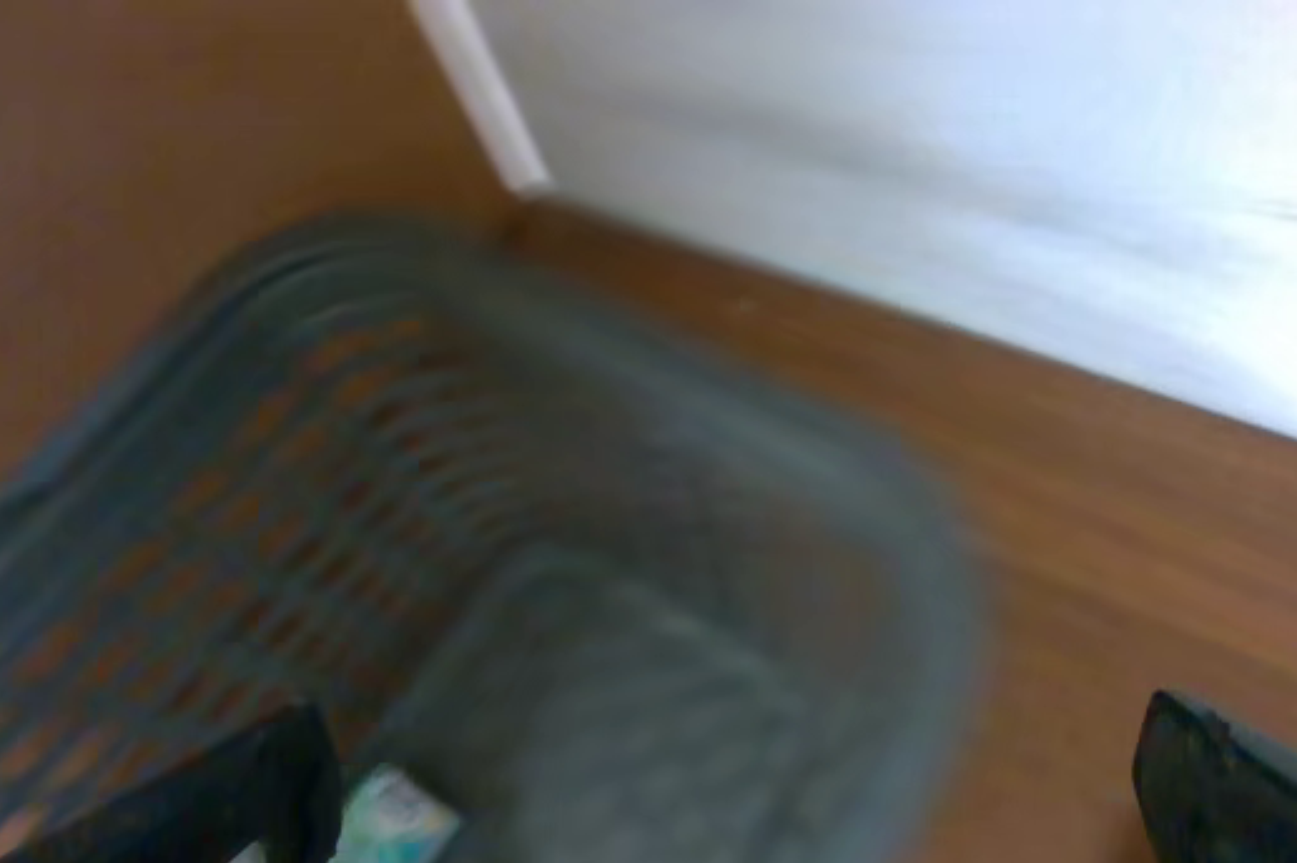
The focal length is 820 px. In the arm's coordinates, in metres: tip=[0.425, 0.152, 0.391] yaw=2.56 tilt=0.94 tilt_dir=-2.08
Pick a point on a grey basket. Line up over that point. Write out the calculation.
Grey basket: at (420, 502)
Spot straight below the gripper: (810, 849)
Gap right in the image: about -0.214 m
Gap up in the image: about 0.174 m
Image right, in the arm's axes = (cos(yaw), sin(yaw)) = (cos(2.56), sin(2.56)) = (-0.836, 0.549)
Image up, in the arm's axes = (-sin(yaw), cos(yaw)) = (-0.549, -0.836)
Move = gap right * image right + gap up * image up = -0.214 * (-0.836, 0.549) + 0.174 * (-0.549, -0.836) = (0.083, -0.263) m
New position = tip + move = (0.425, 0.152) + (0.083, -0.263) = (0.508, -0.111) m
Distance to move = sqrt(0.083^2 + (-0.263)^2) = 0.276 m
Lined up already (within 0.02 m)? 0.276 >= 0.02, so no
